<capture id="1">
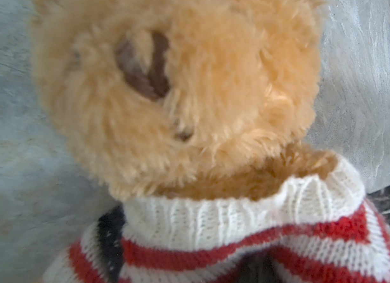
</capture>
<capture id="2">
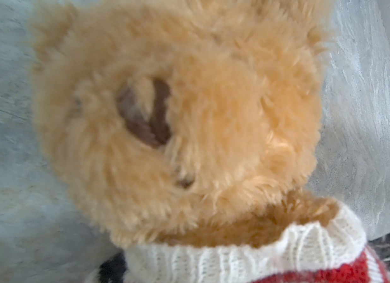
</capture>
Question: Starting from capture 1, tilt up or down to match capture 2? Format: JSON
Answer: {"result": "up"}

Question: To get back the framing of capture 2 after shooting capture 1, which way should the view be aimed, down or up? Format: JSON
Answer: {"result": "up"}

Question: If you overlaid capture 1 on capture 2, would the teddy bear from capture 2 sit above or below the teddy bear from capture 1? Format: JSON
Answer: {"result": "below"}

